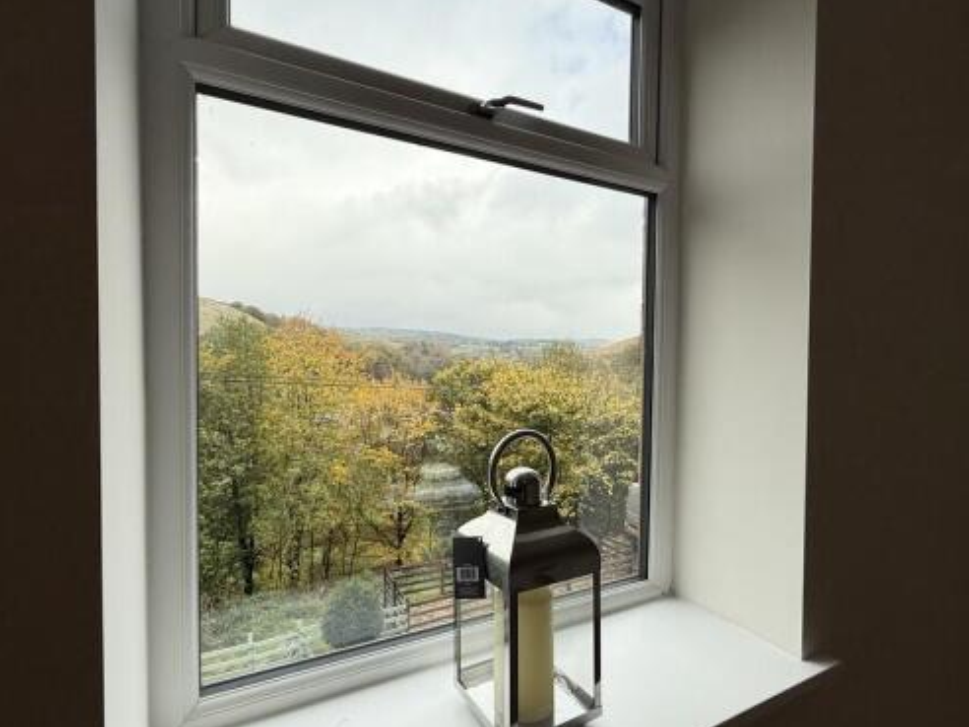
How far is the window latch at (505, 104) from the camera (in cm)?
95.1
